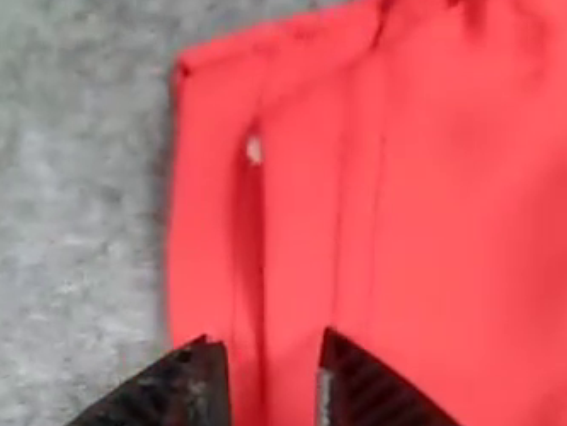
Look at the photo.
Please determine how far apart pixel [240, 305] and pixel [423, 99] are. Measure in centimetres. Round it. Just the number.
4

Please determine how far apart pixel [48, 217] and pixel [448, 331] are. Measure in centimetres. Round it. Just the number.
7

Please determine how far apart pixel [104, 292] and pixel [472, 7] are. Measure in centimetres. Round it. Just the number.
7

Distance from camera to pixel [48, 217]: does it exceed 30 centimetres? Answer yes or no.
no

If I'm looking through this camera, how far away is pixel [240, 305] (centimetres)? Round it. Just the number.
13

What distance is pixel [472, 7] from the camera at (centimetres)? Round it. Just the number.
11

